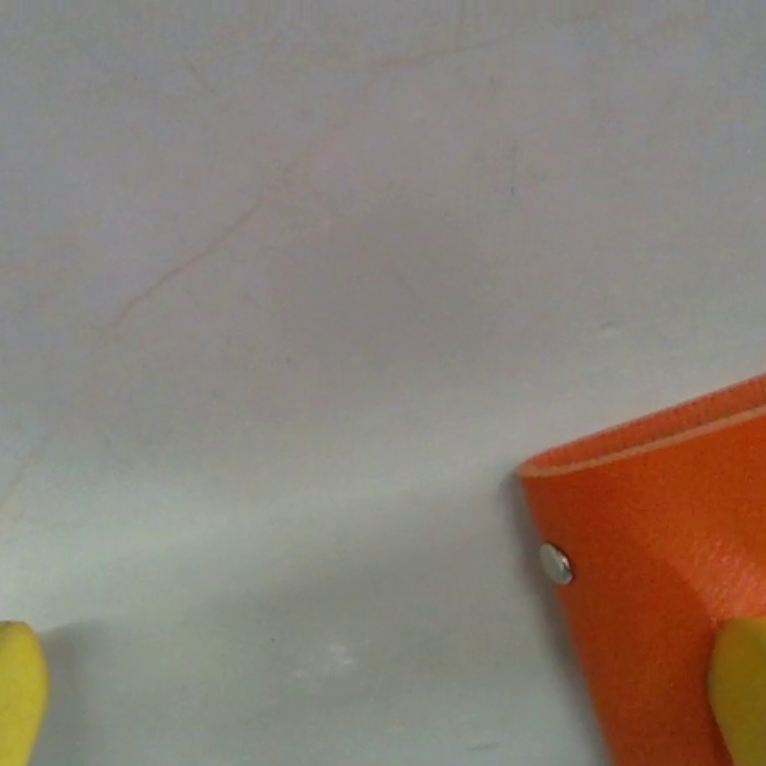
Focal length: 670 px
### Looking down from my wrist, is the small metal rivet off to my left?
no

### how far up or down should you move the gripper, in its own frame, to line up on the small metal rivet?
up: 1.1 cm

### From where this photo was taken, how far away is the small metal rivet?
9.4 cm

